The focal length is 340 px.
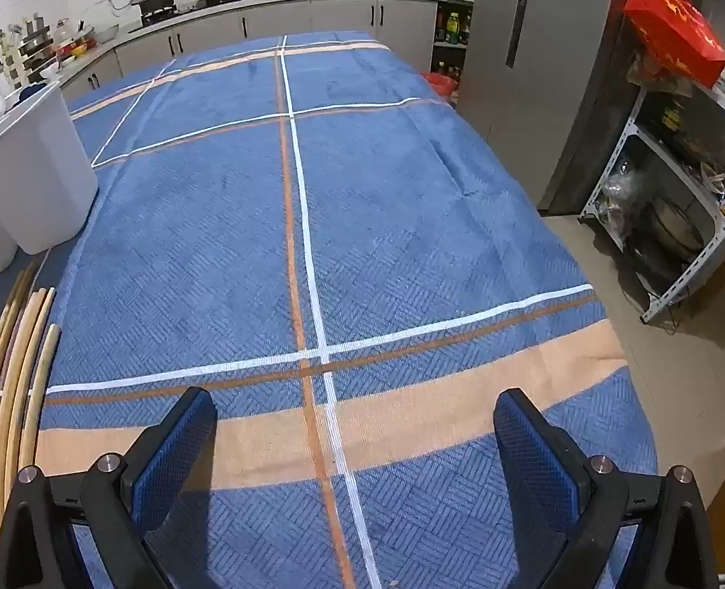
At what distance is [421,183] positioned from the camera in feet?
0.601

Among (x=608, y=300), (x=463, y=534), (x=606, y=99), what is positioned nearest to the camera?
(x=463, y=534)

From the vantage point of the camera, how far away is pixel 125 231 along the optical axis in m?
0.163

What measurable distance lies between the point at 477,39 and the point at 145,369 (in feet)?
6.237

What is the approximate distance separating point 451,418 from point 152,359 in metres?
0.121

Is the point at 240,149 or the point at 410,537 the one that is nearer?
the point at 410,537

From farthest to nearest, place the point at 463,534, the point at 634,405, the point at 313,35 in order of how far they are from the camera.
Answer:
the point at 313,35 → the point at 634,405 → the point at 463,534

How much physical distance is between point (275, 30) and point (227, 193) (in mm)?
1972

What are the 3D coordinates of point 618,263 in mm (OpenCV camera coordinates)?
(1144, -135, 1189)

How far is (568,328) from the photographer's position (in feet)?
0.429

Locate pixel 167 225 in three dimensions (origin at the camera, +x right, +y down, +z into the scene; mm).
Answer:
(-109, -39, 165)

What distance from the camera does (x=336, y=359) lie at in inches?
4.88

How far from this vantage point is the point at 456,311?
136mm

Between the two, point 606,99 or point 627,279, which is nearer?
point 606,99

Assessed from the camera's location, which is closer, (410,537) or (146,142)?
(410,537)

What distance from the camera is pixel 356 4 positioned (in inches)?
55.54

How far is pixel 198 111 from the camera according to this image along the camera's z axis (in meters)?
0.253

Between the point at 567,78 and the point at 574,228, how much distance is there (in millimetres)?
679

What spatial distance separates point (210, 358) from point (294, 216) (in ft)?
0.271

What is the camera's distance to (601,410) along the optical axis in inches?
4.25

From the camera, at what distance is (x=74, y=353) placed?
0.118 meters

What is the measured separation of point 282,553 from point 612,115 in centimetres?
150.5

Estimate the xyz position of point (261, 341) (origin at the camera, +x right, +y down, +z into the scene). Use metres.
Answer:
(-0.040, 0.018, 0.128)
